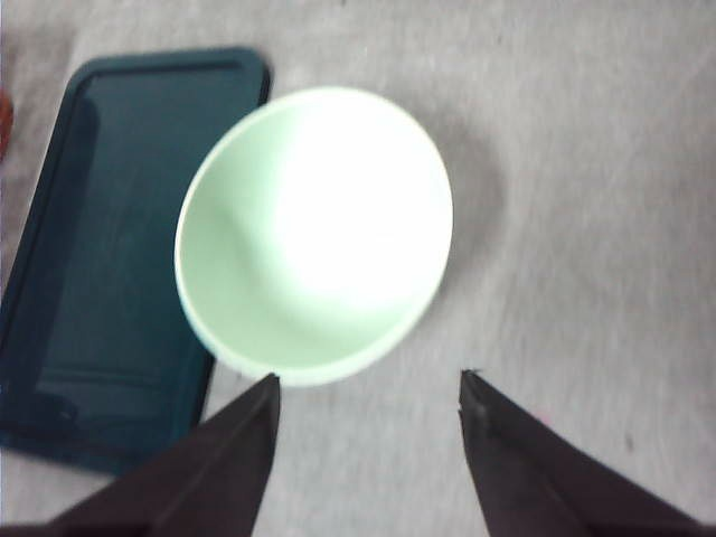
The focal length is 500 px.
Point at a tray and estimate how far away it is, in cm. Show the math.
Pixel: (113, 247)
Opposite edges: (79, 467), (165, 52)
Apparent size = sqrt((165 - 79)**2 + (467 - 52)**2) = 424 px
Real size ~ 26.8 cm
Distance from the camera = focal length * real size / apparent size = 500 * 26.8 / 424 = 31.6 cm
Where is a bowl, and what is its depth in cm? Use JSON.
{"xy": [314, 235], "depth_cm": 29.3}
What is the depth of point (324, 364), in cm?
22.0
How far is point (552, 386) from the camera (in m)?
0.235
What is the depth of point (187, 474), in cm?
7.9
